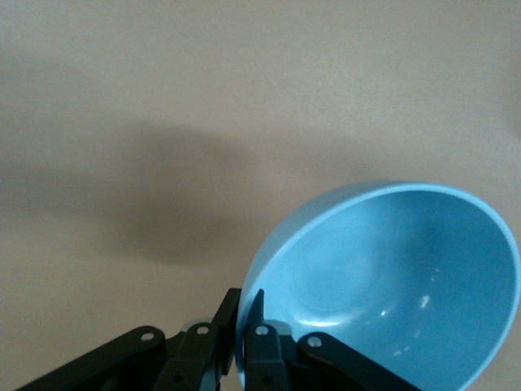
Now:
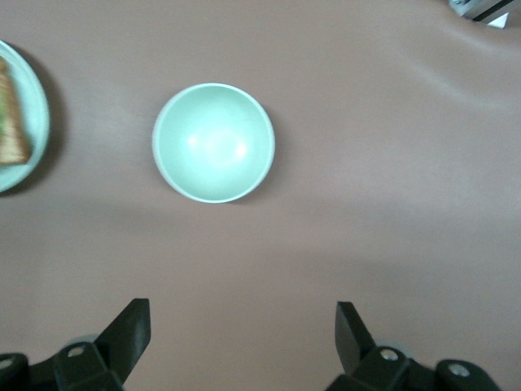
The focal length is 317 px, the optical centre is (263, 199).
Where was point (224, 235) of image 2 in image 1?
[39, 40]
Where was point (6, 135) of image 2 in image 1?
out of view
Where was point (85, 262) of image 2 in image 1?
out of view
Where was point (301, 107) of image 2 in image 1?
out of view
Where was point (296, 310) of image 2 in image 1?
[175, 176]
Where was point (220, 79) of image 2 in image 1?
out of view
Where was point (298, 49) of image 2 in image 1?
out of view
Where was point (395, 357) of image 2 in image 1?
on the gripper
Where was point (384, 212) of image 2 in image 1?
[310, 29]
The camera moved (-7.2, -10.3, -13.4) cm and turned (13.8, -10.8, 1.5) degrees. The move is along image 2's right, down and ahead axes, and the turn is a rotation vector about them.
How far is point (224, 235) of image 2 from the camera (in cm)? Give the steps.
Match in image 1: (39, 40)
Lens distortion: small
With the camera's turn undone = (39, 40) rotated by (-13.8, 10.8, -1.5) degrees = (129, 141)
Disparity in x = 129 - 224 = -95 px
Pixels from centre = 129 - 263 = -134 px
Depth = (focal length * move right - pixels from centre * move ahead) / disparity = (317 * (-7.2) - (-134) * (-13.4)) / (-95) = (-2282.4 - 1795.6) / (-95) = -4078 / (-95) = 42.9 cm
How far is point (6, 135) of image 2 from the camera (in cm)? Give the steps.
Match in image 1: out of view, so can't triangulate
Depth by eye ~ 37.7 cm
